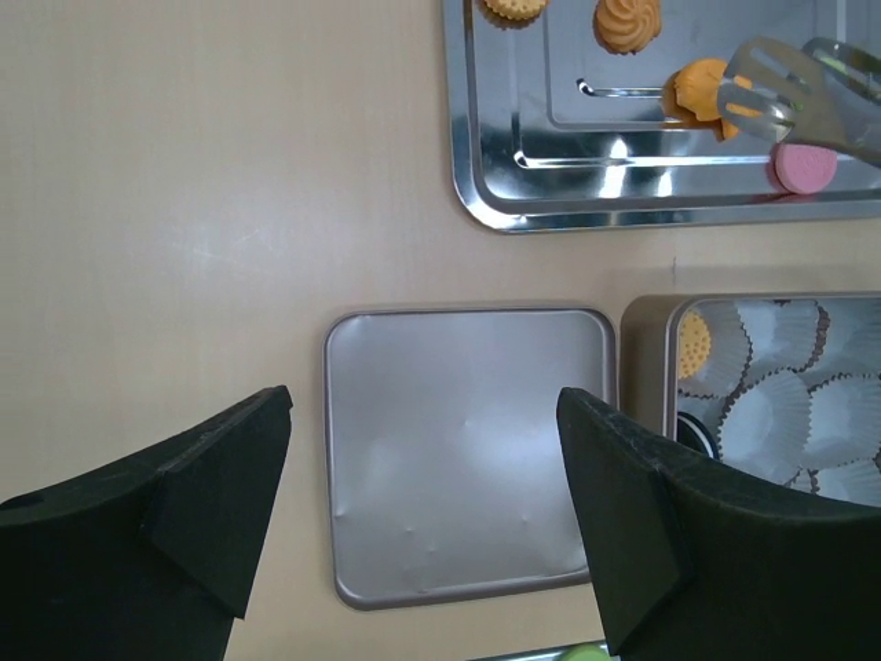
Q: Tell me whether the jaws would still fall short of the steel tray at pixel column 567, row 143 once pushed 40 centimetres along their axis.
A: no
Q: Relative to the hand, does the steel tray at pixel column 567, row 143 fall on the left or right?
A: right
Q: Is the gripper more to the left than the round orange cookie at pixel column 695, row 340 is?
A: yes
Q: Which way to the swirled orange cookie at pixel column 628, row 24 from the tool tip, left or right?
A: right
Q: how far ahead of the gripper tips is the swirled orange cookie at pixel column 628, row 24 along its axis
A: 27.4 centimetres
